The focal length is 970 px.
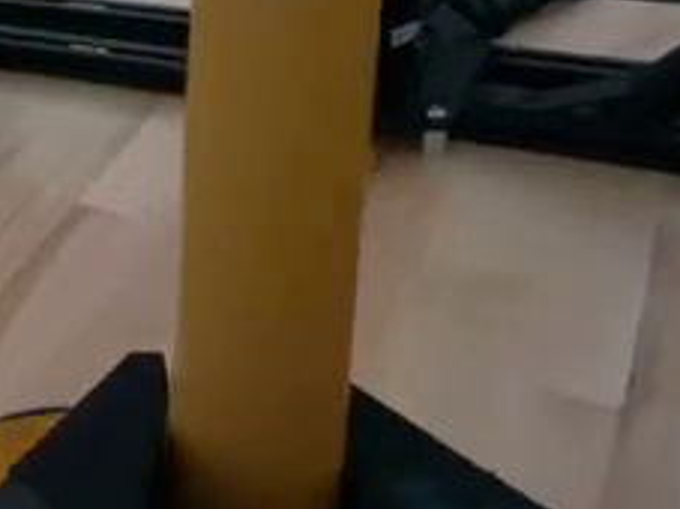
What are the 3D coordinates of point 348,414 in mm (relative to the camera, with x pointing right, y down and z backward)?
(0, 15, -90)

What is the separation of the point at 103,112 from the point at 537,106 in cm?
25.6

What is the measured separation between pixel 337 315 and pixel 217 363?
0.011 metres

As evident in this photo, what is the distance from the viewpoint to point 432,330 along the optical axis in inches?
17.81

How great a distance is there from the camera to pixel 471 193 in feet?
1.758

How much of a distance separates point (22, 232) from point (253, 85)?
45.3cm

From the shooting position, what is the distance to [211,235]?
82 millimetres

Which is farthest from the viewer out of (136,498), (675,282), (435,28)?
(435,28)

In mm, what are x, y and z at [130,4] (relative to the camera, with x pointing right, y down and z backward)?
(-153, -182, -689)

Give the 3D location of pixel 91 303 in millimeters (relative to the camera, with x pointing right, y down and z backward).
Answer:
(-121, 24, -458)

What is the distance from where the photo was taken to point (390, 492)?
7.6 cm

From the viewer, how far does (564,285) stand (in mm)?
480

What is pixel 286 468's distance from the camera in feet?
0.270

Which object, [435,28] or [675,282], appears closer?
[675,282]

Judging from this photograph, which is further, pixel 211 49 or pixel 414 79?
pixel 414 79

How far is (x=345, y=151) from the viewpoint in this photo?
8.2cm

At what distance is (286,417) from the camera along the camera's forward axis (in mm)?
82

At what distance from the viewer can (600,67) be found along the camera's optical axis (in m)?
0.601

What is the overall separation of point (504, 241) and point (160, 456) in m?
0.435

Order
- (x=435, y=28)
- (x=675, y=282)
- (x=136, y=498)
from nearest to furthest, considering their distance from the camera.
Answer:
(x=136, y=498), (x=675, y=282), (x=435, y=28)

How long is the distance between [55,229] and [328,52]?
0.451m

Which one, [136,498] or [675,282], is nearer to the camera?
[136,498]

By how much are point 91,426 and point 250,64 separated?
3.4 cm
